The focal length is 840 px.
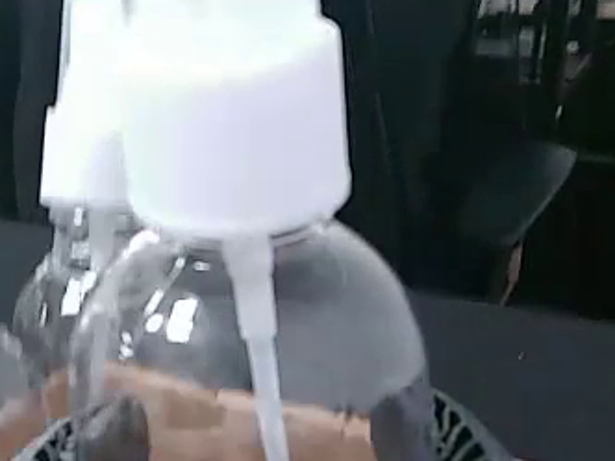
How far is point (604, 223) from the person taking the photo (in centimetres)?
175.0

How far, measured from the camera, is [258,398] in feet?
0.314

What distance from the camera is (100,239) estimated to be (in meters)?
0.163

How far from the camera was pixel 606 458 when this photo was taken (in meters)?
0.294

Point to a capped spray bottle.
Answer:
(247, 299)

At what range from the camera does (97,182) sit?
159 millimetres
